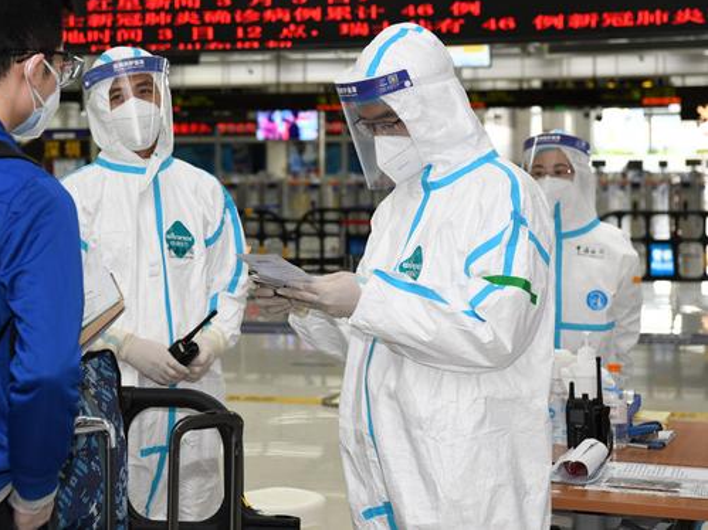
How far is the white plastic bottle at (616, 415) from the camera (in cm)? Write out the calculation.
Endpoints: (614, 390), (623, 446)
Actual size ≈ 16.4 cm
Size in the image = sqrt((623 - 614)^2 + (446 - 390)^2) = 57 px
Focal length ≈ 1280 px
Distance from the camera = focal length * actual size / size in the image = 1280 * 16.4 / 57 = 368.3 cm
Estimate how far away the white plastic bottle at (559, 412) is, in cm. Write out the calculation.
Endpoints: (559, 370), (557, 444)
Actual size ≈ 21.2 cm
Size in the image = sqrt((559 - 557)^2 + (444 - 370)^2) = 74 px
Distance from the camera = focal length * actual size / size in the image = 1280 * 21.2 / 74 = 366.7 cm
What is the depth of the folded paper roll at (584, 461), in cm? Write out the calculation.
Endpoints: (554, 481), (607, 447)
Actual size ≈ 15.7 cm
Size in the image = sqrt((607 - 554)^2 + (481 - 447)^2) = 63 px
Distance from the camera = focal length * actual size / size in the image = 1280 * 15.7 / 63 = 319.0 cm
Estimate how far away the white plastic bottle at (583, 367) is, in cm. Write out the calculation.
Endpoints: (586, 342), (590, 397)
Actual size ≈ 16.1 cm
Size in the image = sqrt((590 - 586)^2 + (397 - 342)^2) = 55 px
Distance from the camera = focal length * actual size / size in the image = 1280 * 16.1 / 55 = 374.7 cm
